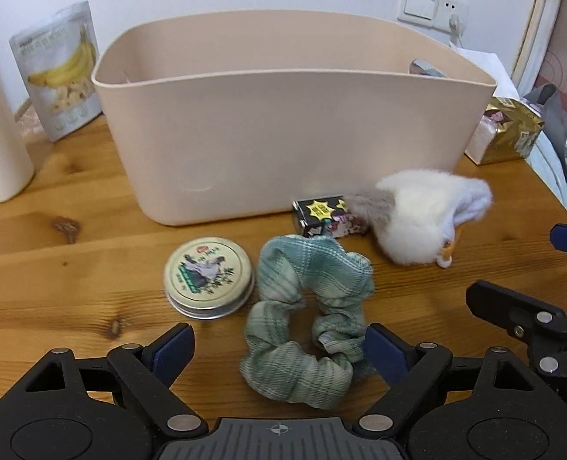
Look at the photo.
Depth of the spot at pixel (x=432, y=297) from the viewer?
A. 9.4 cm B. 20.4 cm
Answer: B. 20.4 cm
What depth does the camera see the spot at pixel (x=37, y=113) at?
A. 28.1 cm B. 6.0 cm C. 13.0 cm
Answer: A. 28.1 cm
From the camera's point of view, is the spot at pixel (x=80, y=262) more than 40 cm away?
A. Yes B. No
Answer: B. No
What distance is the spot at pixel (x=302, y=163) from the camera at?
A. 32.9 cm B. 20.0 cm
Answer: B. 20.0 cm
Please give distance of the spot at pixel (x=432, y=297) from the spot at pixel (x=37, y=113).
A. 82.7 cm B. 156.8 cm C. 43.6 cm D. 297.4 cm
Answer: C. 43.6 cm
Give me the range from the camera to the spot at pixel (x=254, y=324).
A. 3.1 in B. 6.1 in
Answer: B. 6.1 in
